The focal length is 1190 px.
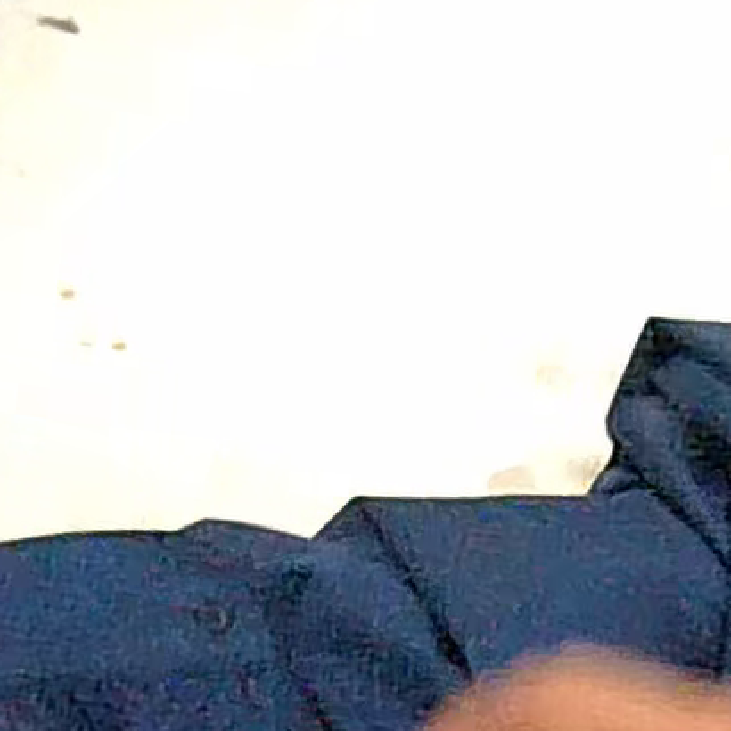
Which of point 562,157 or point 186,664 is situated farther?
point 562,157

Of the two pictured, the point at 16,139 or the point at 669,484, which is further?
the point at 16,139

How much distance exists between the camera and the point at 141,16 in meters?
0.920

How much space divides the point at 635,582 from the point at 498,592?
55mm

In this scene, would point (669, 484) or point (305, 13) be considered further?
point (305, 13)

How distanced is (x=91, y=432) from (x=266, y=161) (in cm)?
26.8

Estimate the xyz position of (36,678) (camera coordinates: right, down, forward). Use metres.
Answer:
(-0.114, 0.109, 0.403)

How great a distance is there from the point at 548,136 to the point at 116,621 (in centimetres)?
49.8

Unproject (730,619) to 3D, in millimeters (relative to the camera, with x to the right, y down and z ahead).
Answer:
(139, 97, 459)

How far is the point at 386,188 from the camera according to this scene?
76.3 cm

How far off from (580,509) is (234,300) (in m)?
0.251

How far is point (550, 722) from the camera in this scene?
277 millimetres

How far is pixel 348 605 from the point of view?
18.25 inches

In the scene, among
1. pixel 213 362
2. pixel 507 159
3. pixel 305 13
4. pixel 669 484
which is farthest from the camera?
pixel 305 13

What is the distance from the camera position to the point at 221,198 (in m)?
0.754

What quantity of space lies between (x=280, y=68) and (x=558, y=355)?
14.42 inches

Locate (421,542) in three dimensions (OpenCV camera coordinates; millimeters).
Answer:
(23, 75, 498)

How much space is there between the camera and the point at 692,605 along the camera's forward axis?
466 mm

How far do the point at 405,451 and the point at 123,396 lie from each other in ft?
0.493

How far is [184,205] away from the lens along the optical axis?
29.34 inches

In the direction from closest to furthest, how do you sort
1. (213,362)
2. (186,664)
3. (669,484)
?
(186,664) → (669,484) → (213,362)

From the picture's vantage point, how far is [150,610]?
0.435 m

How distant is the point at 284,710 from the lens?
430 millimetres
